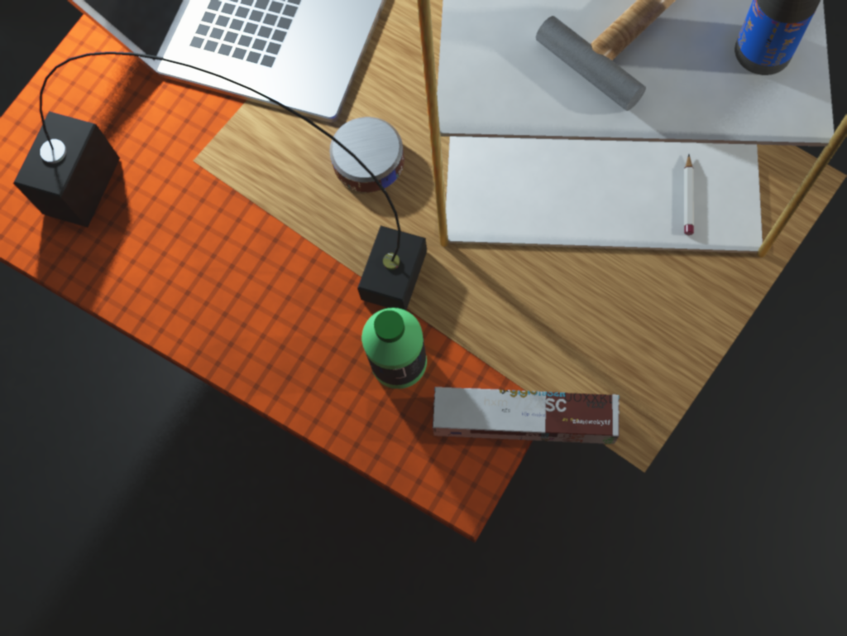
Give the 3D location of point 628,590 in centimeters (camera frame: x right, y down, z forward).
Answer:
(34.9, 46.3, 172.2)

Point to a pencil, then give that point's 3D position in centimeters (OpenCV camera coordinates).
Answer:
[688, 197], at (30.0, -13.6, 114.4)

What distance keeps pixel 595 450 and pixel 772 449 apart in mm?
312

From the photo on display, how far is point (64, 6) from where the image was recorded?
2186 millimetres

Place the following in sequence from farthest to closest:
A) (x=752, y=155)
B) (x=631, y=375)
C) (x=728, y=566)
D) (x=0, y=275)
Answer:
1. (x=0, y=275)
2. (x=728, y=566)
3. (x=752, y=155)
4. (x=631, y=375)

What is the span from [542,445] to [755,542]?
0.40 meters

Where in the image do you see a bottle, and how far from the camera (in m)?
[394, 348], 1.011 m

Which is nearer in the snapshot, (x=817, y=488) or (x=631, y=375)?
(x=631, y=375)

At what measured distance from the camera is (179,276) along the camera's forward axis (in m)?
1.17

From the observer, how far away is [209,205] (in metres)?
1.19

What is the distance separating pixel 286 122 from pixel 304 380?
0.33 m

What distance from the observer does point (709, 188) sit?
1157 millimetres

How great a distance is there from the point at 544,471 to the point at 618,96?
1.01m

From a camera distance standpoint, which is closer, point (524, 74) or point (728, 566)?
point (524, 74)

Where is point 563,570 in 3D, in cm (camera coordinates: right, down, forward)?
(24.1, 43.4, 173.9)

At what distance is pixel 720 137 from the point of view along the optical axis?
906 millimetres

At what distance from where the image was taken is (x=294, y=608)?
1742 millimetres

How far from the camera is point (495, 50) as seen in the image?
949mm

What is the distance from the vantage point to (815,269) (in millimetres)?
1894
